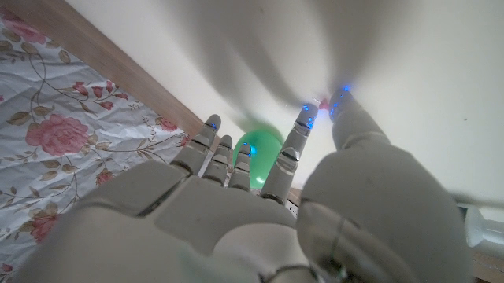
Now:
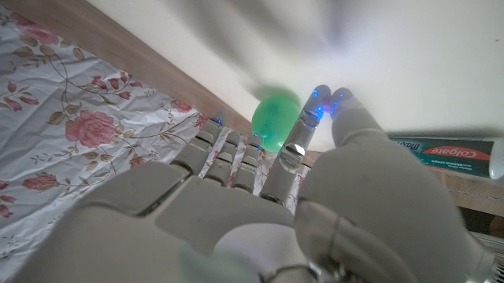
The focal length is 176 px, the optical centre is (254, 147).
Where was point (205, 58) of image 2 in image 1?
[193, 83]
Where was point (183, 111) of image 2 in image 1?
[167, 129]
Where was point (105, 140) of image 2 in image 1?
[73, 149]
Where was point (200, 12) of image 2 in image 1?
[191, 40]
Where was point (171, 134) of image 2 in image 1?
[150, 151]
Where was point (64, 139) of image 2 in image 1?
[23, 142]
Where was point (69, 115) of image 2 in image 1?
[36, 117]
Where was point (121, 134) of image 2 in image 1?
[93, 145]
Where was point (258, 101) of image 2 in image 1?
[243, 132]
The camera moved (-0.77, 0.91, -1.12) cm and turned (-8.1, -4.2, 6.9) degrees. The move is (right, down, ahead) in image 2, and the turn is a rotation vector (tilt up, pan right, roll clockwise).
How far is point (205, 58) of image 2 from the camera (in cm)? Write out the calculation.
Same point in image 1: (193, 83)
Lens distortion: small, but non-square pixels can throw off triangulation
Depth by eye ≈ 21.9 cm
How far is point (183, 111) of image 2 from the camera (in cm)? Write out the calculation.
Same point in image 1: (167, 129)
Lens distortion: small
With the camera's turn undone = (167, 129) rotated by (8.1, 4.2, -6.9) degrees = (178, 114)
Disparity in x = 178 - 183 = -5 px, too small to triangulate
Depth by eye ≈ 52.1 cm
